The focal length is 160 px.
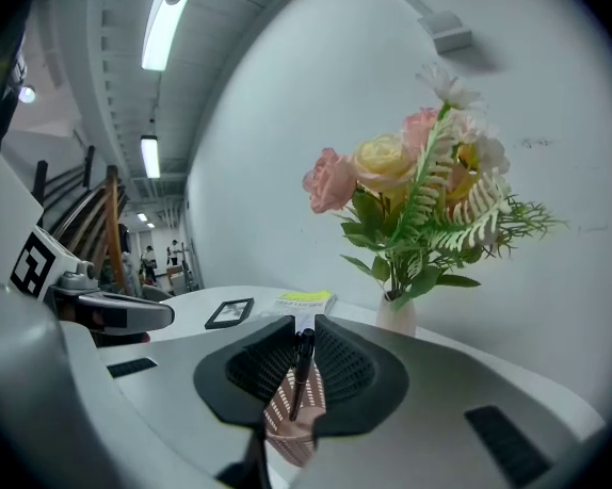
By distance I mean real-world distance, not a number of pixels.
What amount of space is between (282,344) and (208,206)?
174.0 cm

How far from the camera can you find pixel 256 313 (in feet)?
1.383

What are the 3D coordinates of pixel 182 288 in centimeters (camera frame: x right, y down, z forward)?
(-337.6, 124.5, 374.2)

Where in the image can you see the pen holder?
(278, 428)

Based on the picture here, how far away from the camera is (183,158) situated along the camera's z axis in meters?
2.352

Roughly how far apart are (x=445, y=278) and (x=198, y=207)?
2.457 meters

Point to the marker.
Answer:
(296, 378)

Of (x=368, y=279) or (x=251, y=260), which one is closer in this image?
(x=368, y=279)

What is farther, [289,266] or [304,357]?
[289,266]

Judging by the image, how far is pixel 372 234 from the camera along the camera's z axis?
0.129 meters

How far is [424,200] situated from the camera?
0.073 meters

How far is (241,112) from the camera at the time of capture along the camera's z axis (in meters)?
0.727

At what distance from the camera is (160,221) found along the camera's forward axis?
11.386ft

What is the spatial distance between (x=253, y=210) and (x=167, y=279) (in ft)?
16.344

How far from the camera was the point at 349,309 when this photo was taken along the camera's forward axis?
40.9cm

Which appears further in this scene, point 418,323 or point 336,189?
point 418,323

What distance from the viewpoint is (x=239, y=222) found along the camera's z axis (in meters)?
0.906

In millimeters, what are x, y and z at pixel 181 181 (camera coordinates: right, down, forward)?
(-2856, -1419, 2988)

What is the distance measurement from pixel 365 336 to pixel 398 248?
6.7 centimetres
